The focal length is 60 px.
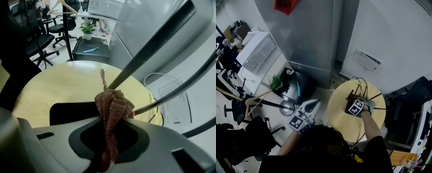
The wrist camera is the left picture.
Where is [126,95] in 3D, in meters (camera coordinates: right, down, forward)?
(0.060, 0.031, 0.198)

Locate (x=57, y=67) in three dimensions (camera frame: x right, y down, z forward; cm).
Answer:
(-17.3, -6.4, 17.3)

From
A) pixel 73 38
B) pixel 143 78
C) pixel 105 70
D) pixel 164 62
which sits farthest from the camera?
pixel 73 38

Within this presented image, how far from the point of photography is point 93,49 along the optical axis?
57.6 cm

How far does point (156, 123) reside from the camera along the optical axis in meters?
0.17

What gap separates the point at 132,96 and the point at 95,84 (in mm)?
134

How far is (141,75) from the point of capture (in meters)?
0.66

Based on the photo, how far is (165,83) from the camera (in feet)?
1.26

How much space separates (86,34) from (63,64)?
65.5 cm

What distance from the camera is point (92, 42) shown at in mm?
637

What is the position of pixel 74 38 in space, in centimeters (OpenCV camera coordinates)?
(-96.2, -134.8, 136.9)

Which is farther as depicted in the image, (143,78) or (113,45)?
(143,78)

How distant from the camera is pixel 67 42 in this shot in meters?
0.61

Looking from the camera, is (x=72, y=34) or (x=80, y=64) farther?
(x=72, y=34)

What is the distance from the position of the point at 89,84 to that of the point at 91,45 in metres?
0.64

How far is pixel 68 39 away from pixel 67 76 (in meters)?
0.79

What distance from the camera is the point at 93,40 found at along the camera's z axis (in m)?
0.66

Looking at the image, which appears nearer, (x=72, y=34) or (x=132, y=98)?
(x=132, y=98)

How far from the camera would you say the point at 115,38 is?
519 mm

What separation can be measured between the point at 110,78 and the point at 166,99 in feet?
0.55

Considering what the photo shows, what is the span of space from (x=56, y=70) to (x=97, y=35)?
7.558ft

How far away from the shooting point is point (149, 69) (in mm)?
552

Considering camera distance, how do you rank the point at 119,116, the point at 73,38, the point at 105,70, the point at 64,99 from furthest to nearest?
the point at 73,38 → the point at 105,70 → the point at 64,99 → the point at 119,116
